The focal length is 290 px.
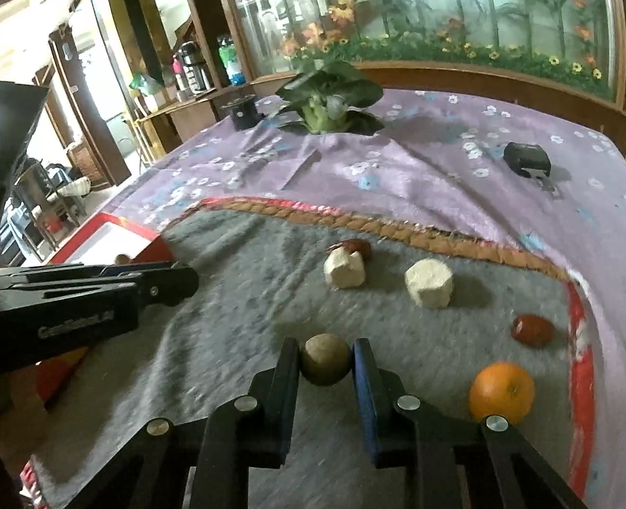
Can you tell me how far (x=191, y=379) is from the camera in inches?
6.43

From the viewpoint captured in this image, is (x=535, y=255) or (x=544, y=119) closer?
(x=535, y=255)

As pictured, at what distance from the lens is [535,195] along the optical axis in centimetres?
22.7

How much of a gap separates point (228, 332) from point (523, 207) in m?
0.274

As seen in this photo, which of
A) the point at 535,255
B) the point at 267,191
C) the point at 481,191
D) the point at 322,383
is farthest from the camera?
the point at 267,191

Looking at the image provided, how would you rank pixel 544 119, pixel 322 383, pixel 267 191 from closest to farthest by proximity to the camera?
pixel 322 383 < pixel 267 191 < pixel 544 119

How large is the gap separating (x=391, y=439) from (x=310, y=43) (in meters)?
1.492

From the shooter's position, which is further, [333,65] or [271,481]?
[333,65]

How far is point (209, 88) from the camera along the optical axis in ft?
5.021

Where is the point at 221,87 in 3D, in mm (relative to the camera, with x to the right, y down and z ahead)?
(-537, -987, 1447)

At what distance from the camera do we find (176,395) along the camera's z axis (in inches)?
6.12

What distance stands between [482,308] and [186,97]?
75.36 inches

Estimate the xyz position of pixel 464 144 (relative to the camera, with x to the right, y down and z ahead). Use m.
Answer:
(0.194, -0.145, 0.321)

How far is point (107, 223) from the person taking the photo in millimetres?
384

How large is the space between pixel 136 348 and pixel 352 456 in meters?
0.176

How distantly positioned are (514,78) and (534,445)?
48.93 inches

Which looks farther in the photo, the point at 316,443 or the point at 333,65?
the point at 333,65

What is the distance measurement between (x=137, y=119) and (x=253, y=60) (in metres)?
1.068

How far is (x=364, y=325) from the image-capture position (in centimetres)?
16.9

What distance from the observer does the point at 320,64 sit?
0.358 metres

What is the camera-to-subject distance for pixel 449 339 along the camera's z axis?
0.148m

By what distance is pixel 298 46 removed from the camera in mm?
1159

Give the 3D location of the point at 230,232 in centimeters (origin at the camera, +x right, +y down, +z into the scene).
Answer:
(-7.6, -2.1, 26.2)
